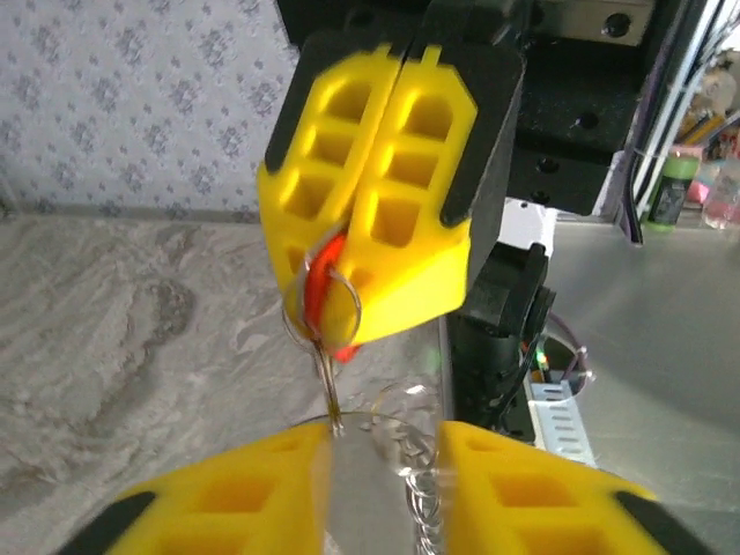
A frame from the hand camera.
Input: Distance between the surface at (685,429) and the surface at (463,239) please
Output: 45.0 cm
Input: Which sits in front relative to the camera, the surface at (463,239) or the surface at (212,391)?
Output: The surface at (463,239)
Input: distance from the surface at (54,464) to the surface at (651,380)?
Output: 56.5 cm
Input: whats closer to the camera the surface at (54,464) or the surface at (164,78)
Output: The surface at (54,464)
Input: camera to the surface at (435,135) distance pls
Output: 10.3 cm
